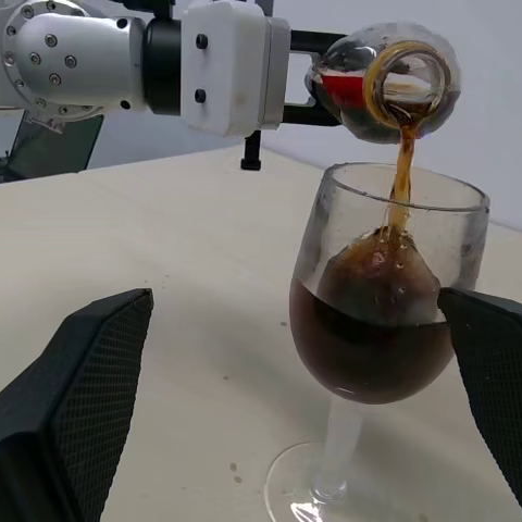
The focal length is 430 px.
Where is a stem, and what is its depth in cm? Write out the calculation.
Position in the image: (328, 477)
Endpoints: (325, 447), (353, 454)
Size in pixels = √((353 − 325)² + (454 − 447)²) = 29 px
Actual size ≈ 1.5 cm
Distance from the camera = focal length × actual size / size in pixels = 430 × 1.5 / 29 = 22.2 cm
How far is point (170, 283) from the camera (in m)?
0.416
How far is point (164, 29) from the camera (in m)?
0.208
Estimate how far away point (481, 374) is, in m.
0.085
